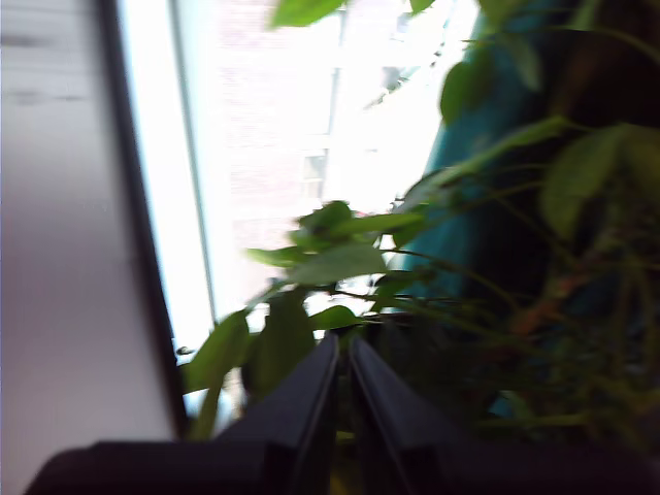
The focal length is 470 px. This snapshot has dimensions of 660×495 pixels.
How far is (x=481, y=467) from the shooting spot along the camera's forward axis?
0.054 meters

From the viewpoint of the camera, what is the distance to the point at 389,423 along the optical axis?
0.084 metres

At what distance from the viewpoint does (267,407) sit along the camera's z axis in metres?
0.090

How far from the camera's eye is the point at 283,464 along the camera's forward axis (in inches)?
2.62

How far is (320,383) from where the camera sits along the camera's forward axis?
10.0 centimetres

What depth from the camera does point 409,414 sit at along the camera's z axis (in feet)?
0.287

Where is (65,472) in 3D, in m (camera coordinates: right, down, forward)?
(-0.031, 0.025, 0.053)

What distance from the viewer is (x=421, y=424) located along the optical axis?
0.084 m

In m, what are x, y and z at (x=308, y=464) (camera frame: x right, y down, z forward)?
(-0.005, 0.039, 0.084)

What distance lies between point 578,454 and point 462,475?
1.5cm

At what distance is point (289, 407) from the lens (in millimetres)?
89

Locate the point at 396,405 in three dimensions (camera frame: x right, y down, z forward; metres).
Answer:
(0.012, 0.031, 0.090)

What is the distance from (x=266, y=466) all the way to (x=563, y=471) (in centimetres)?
3.4

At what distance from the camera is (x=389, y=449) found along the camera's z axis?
7.9cm
